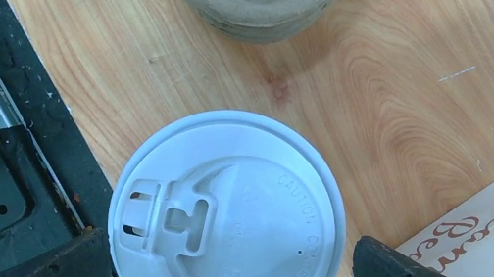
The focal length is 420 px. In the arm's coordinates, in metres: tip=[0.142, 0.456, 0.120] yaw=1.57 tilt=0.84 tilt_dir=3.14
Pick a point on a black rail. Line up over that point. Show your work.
Black rail: at (54, 180)
Spot straight below the gripper: (231, 240)
Error right in the picture ~ -0.118 m
Error up in the picture ~ 0.020 m
Picture right, in the arm's axes = (cos(yaw), sin(yaw)) = (cos(1.57), sin(1.57)) = (0.001, 1.000)
Picture up, in the arm's axes = (-sin(yaw), cos(yaw)) = (-1.000, 0.001)
Move = error right * picture right + error up * picture up = -0.118 * (0.001, 1.000) + 0.020 * (-1.000, 0.001) = (-0.020, -0.118) m
Goal = tip + move = (0.142, 0.456) + (-0.020, -0.118) = (0.122, 0.338) m
Length of the move = sqrt((-0.020)**2 + (-0.118)**2) = 0.120 m
Already lined up (within 0.02 m)? 0.120 >= 0.02, so no
